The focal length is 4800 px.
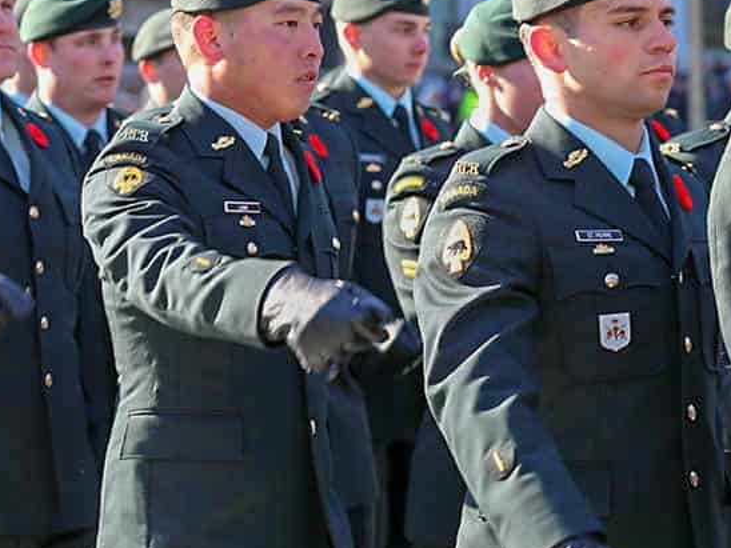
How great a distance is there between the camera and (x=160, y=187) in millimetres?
10022

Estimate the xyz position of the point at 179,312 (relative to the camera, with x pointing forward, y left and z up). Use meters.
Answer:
(9.17, 0.36, -0.07)

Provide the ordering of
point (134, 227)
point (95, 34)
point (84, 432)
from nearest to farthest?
1. point (134, 227)
2. point (84, 432)
3. point (95, 34)

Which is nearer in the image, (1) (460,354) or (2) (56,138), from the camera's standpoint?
(1) (460,354)

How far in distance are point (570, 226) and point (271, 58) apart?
1.63 m

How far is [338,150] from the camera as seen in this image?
42.1ft

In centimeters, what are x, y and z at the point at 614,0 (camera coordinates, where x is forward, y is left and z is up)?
(913, -47, 52)

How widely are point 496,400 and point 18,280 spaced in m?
3.38

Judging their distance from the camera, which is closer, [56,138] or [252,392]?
[252,392]

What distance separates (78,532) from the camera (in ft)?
37.9

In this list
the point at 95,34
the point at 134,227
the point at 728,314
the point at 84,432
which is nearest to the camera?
the point at 728,314

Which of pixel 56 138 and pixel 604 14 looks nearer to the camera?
pixel 604 14

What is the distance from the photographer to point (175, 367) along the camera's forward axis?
32.8 feet

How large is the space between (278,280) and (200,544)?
137cm

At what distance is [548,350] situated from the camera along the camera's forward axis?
889cm

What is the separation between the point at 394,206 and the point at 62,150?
0.87 meters

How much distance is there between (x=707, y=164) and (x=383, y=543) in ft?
7.30

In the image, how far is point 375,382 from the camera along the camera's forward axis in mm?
14617

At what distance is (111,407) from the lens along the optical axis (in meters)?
12.3

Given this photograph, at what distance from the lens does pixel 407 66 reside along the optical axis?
56.2 feet

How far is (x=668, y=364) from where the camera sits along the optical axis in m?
8.94

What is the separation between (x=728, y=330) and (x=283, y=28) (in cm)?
261

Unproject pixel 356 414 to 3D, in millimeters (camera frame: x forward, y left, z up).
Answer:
(11597, 21, -338)
